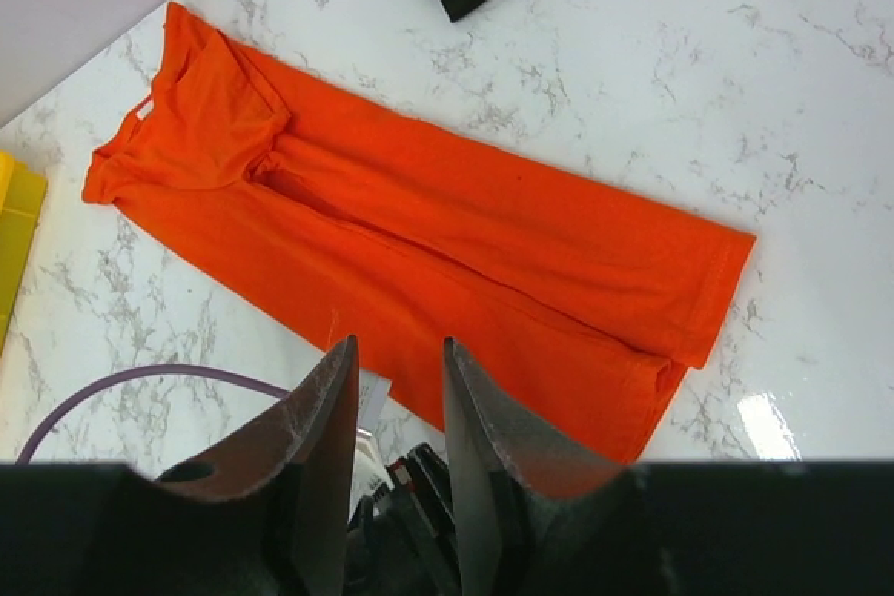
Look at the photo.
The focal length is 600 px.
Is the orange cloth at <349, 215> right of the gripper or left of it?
Left

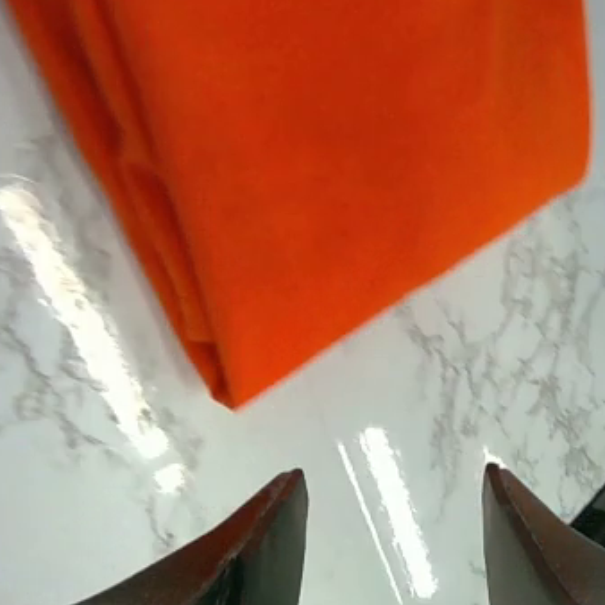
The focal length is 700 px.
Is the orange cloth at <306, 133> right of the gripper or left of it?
Left

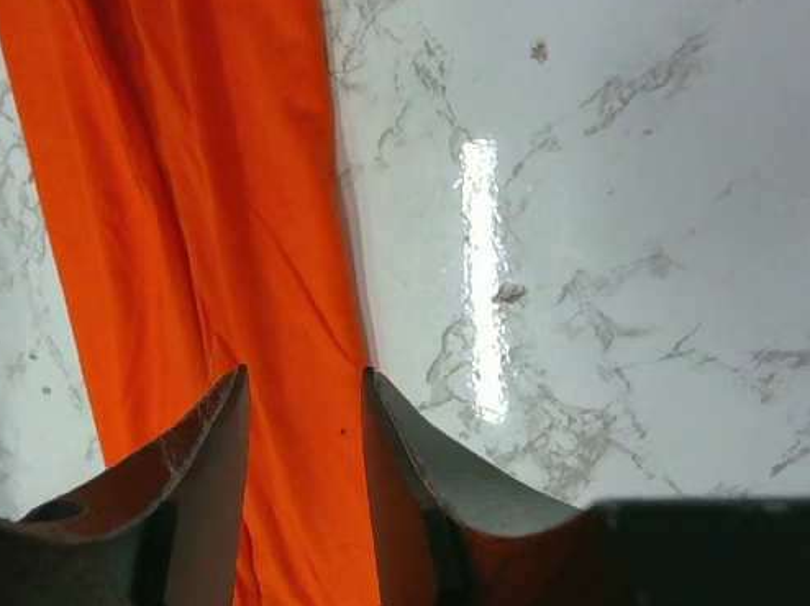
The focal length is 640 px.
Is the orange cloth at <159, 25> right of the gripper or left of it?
Left

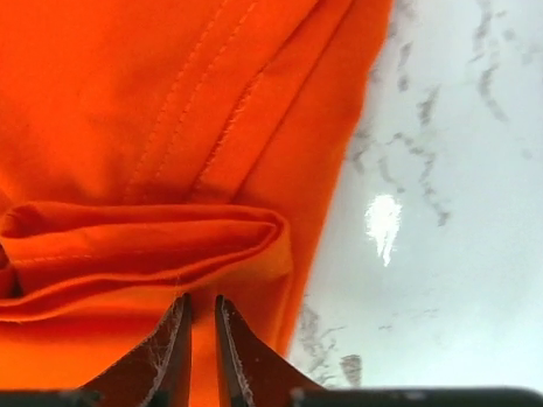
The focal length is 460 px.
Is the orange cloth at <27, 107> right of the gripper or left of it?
Left

